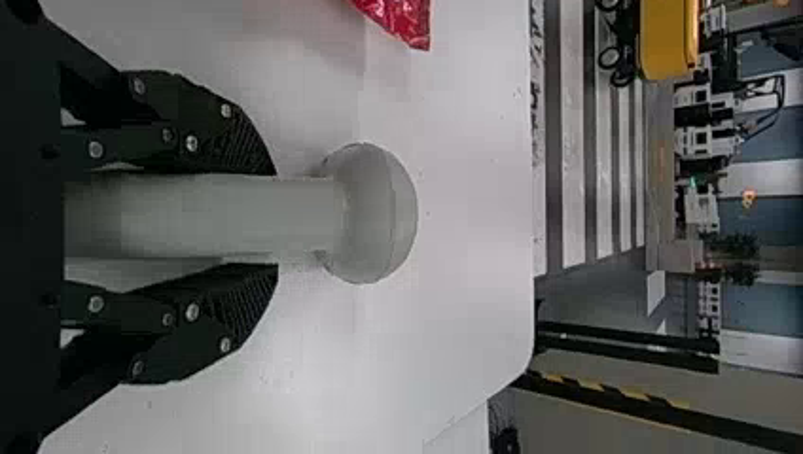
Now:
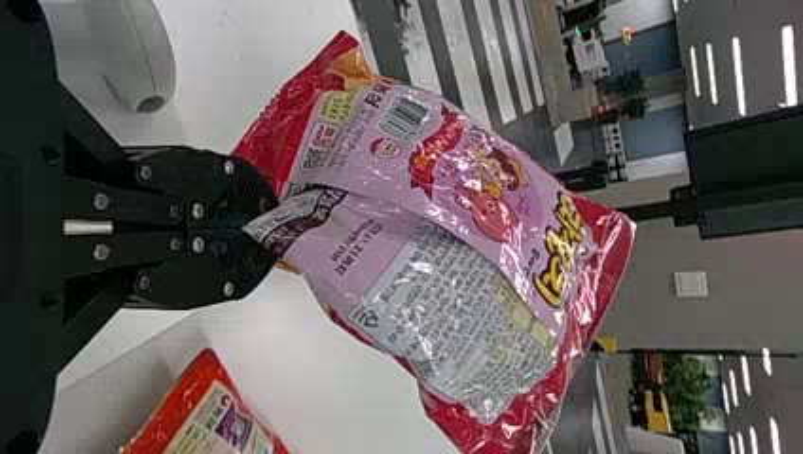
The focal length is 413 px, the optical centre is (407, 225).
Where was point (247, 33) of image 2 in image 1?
[439, 184]
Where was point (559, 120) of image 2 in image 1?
[656, 266]
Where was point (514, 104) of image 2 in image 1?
[612, 240]
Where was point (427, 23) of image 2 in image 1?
[548, 145]
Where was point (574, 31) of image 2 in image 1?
[690, 181]
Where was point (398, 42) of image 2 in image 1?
hidden
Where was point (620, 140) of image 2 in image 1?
[718, 303]
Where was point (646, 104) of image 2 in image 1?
[757, 274]
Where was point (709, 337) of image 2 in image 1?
out of view
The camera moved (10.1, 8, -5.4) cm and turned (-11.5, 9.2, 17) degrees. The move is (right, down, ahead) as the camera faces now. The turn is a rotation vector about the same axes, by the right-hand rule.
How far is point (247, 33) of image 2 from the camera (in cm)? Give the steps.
Match in image 1: (439, 184)
Lens distortion: small
Without the rotation = (439, 184) rotated by (11.5, -9.2, -17) degrees = (347, 100)
Parallax in x = 347 - 247 = 100 px
Pixels from centre = 347 - 407 = -60 px
Depth = (focal length * move right - pixels from centre * move ahead) / parallax = (413 * 10.1 - (-60) * (-5.4)) / 100 = (4171.3 - 324) / 100 = 3847.3 / 100 = 38.5 cm
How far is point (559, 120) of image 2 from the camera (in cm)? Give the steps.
Match in image 1: (656, 266)
Lens distortion: small
Without the rotation = (656, 266) rotated by (11.5, -9.2, -17) degrees = (566, 123)
Parallax in x = 566 - 559 = 7 px, too small to triangulate
Depth by eye: about 597.9 cm
